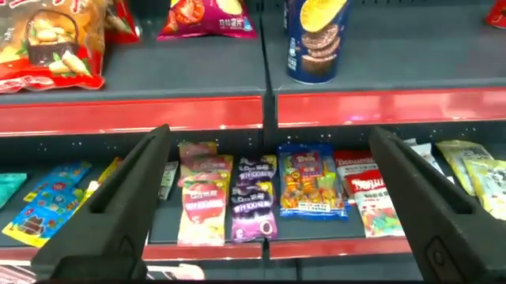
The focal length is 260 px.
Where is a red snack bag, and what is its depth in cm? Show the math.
Pixel: (198, 16)
Edge pixels: (167, 20), (248, 18)
Span in pixels = sqrt((248 - 167)**2 + (20 - 18)**2) = 81 px
Real span ~ 13.4 cm
Depth = focal length * real span / span in pixels = 260 * 13.4 / 81 = 43.0 cm
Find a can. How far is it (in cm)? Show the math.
Pixel: (317, 16)
Edge pixels: (288, 41), (342, 41)
Span in pixels = 342 - 288 = 54 px
Real span ~ 6.1 cm
Depth = focal length * real span / span in pixels = 260 * 6.1 / 54 = 29.4 cm
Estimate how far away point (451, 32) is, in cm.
43.2
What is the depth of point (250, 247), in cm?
60.0
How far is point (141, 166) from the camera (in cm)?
9.9
